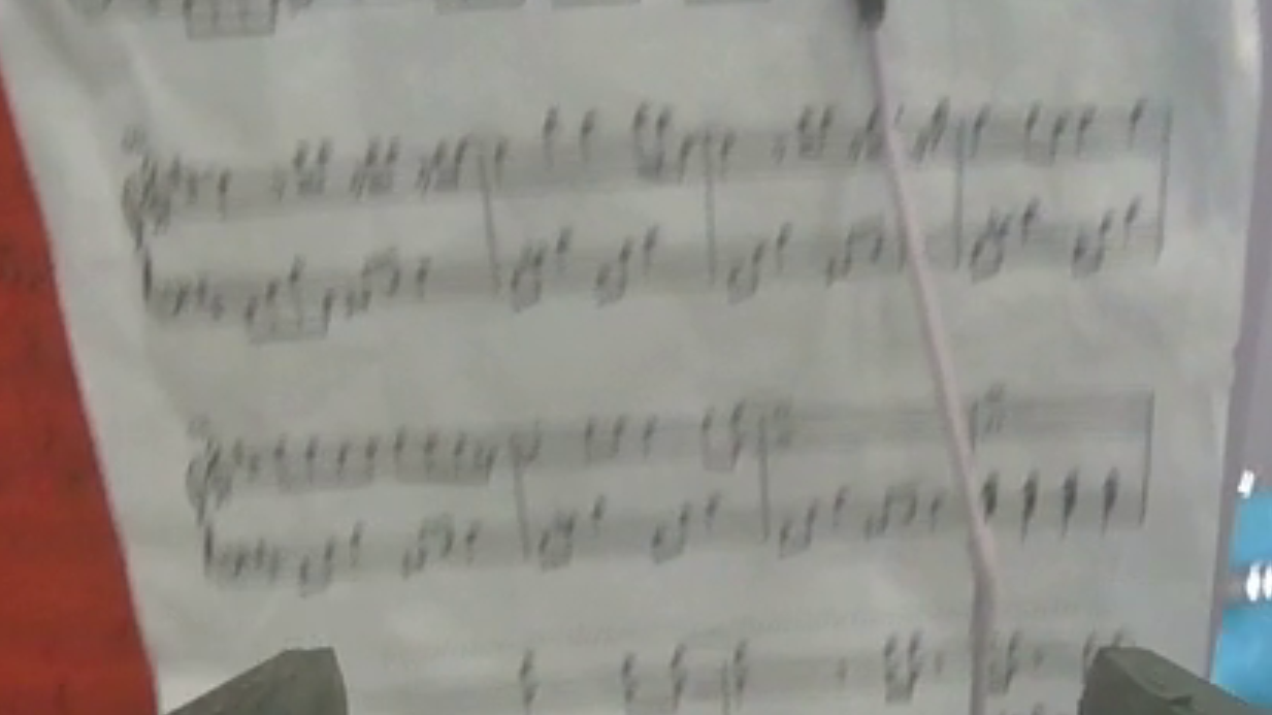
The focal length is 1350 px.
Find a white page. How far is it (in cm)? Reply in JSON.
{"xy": [422, 29], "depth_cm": 22.2}
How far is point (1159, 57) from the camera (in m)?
0.229
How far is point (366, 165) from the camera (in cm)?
23.1
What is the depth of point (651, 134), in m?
0.231
